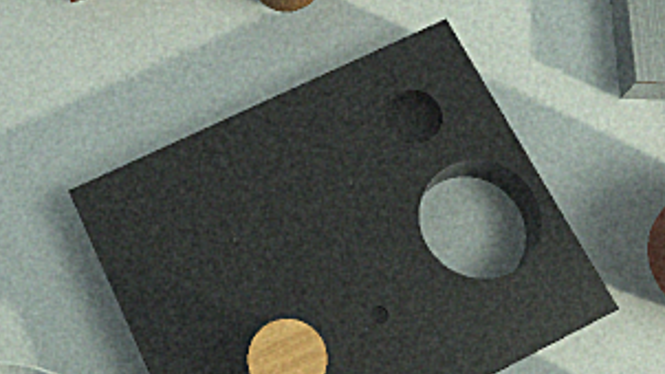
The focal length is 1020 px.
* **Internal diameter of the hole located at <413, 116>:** 1.0 inches
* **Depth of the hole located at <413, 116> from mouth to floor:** 0.4 inches
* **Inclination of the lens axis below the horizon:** 74 deg
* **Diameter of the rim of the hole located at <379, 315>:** 0.3 inches
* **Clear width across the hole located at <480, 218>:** 2.0 inches
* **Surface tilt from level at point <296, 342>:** 0 deg
